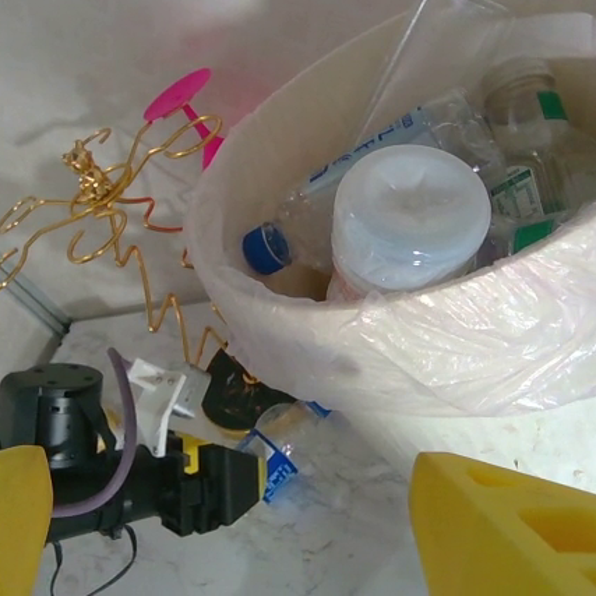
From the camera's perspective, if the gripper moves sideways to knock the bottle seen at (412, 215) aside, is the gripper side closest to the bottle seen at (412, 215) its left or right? right
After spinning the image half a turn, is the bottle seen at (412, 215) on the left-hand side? yes
